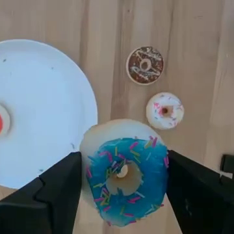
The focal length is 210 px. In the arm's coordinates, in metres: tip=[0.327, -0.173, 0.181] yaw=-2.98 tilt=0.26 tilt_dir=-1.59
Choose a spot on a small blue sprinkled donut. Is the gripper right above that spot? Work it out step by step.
Small blue sprinkled donut: at (126, 175)
Going straight down, the gripper lands at: (119, 155)
Offset right in the image ≈ 0.002 m
Offset up in the image ≈ -0.007 m
Image right, in the arm's axes = (cos(yaw), sin(yaw)) = (cos(-2.98), sin(-2.98)) = (-0.987, -0.161)
Image up, in the arm's axes = (-sin(yaw), cos(yaw)) = (0.161, -0.987)
Move = offset right · image right + offset up · image up = 0.002 · (-0.987, -0.161) + (-0.007) · (0.161, -0.987) = (-0.003, 0.007) m
Goal = tip + move = (0.327, -0.173) + (-0.003, 0.007) = (0.324, -0.166) m
Distance to move = √((-0.003)² + 0.007²) = 0.008 m
Lined up (within 0.02 m)? 0.008 < 0.02, so yes
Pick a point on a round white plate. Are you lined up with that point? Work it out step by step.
Round white plate: at (41, 104)
Going straight down, the gripper lands at: (119, 155)
Offset right in the image ≈ -0.083 m
Offset up in the image ≈ 0.021 m
Image right, in the arm's axes = (cos(yaw), sin(yaw)) = (cos(-2.98), sin(-2.98)) = (-0.987, -0.161)
Image up, in the arm's axes = (-sin(yaw), cos(yaw)) = (0.161, -0.987)
Move = offset right · image right + offset up · image up = -0.083 · (-0.987, -0.161) + 0.021 · (0.161, -0.987) = (0.085, -0.007) m
Goal = tip + move = (0.327, -0.173) + (0.085, -0.007) = (0.412, -0.180) m
Distance to move = √(0.085² + (-0.007)²) = 0.085 m
Lined up (within 0.02 m)? 0.085 ≥ 0.02, so no
